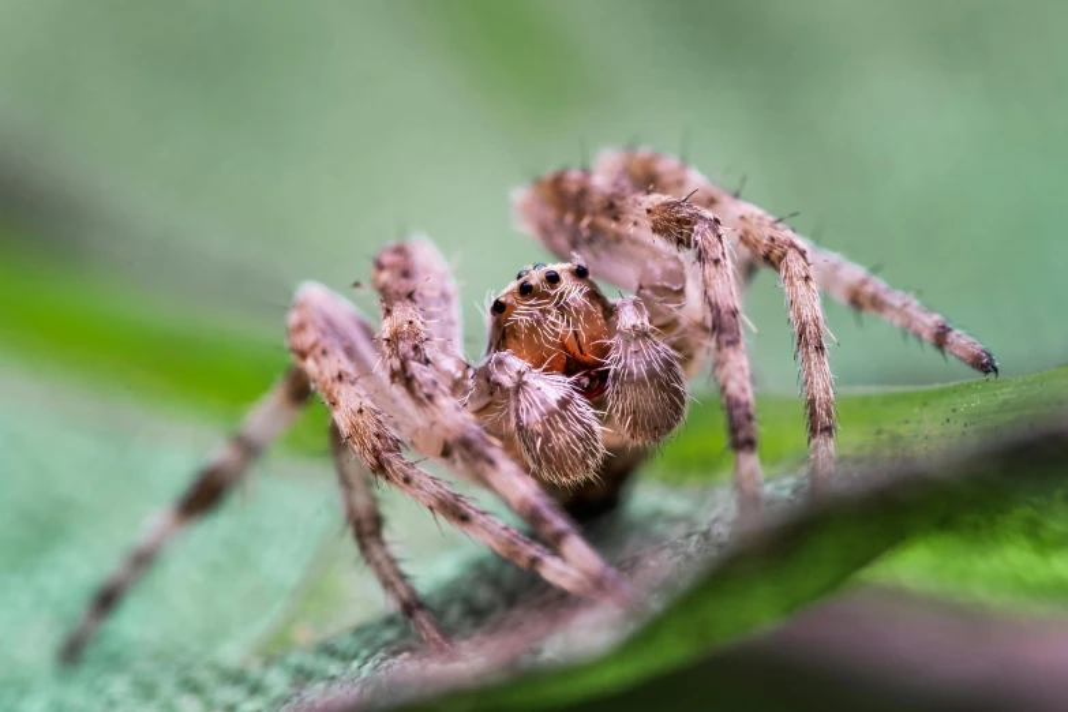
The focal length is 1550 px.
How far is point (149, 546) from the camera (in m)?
0.031
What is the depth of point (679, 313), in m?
0.026
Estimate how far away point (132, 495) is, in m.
0.037
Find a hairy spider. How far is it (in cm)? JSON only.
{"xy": [547, 368], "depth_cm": 2.5}
